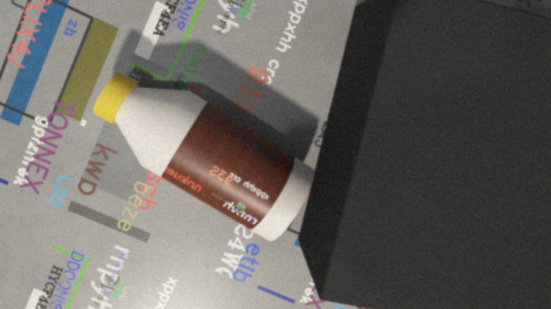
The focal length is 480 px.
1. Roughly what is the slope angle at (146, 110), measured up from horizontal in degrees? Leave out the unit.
34
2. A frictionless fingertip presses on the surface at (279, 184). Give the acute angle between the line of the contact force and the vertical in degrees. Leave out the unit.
24
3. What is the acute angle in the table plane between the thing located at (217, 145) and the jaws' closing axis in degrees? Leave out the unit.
33
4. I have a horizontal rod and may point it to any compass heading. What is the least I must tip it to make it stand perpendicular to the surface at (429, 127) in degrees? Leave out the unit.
90
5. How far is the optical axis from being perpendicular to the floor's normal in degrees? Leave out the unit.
79
